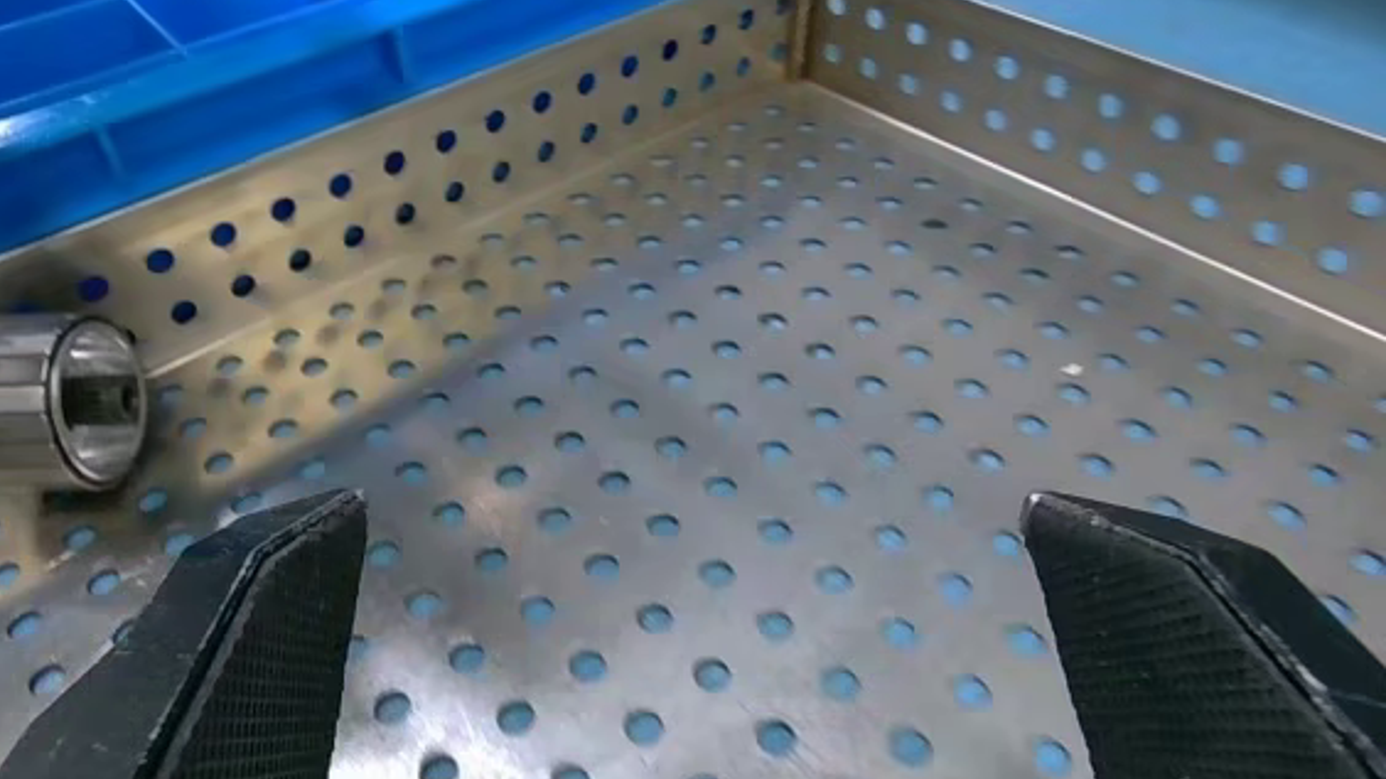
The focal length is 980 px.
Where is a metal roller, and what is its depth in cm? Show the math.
Pixel: (45, 389)
Opposite edges: (45, 315), (45, 487)
Apparent span = 487 − 315 = 172 px
Actual span ≈ 3.4 cm
Distance from the camera = focal length × actual span / apparent span = 980 × 3.4 / 172 = 19.4 cm
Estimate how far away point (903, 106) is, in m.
0.29
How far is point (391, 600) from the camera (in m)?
0.18
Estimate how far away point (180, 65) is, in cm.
20.9
